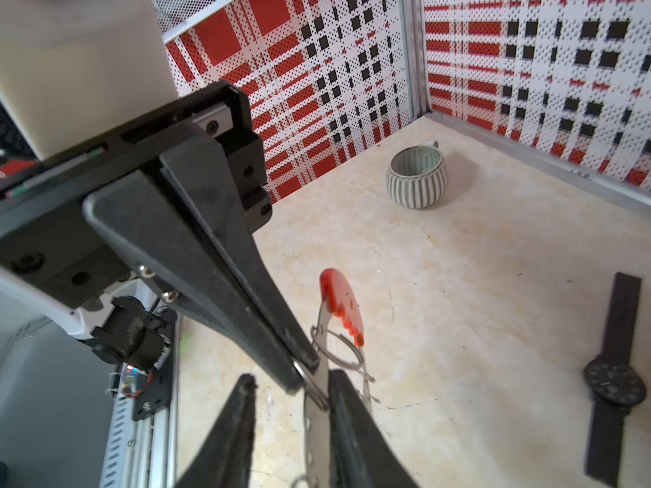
When the wrist drifts right in the image from above the black wristwatch strap seen at (604, 443), is it going away from or toward the striped grey cup seen at (417, 177)? Away from.
In pixel coordinates where y counts downward from the top row, which of the striped grey cup seen at (417, 177) or the black wristwatch strap seen at (604, 443) has the smaller y value? The striped grey cup.
In pixel coordinates with the origin at the top-left and y increasing downward, which has the smaller y value: the black wristwatch strap seen at (604, 443) or the striped grey cup seen at (417, 177)? The striped grey cup.
Which would be the incorrect pick if the instruction was 'take the one on the right in this view', the striped grey cup seen at (417, 177) or the black wristwatch strap seen at (604, 443)? The striped grey cup.
If they were exactly equal in size, which would fill less of the frame: the black wristwatch strap seen at (604, 443) or the striped grey cup seen at (417, 177)? The striped grey cup.
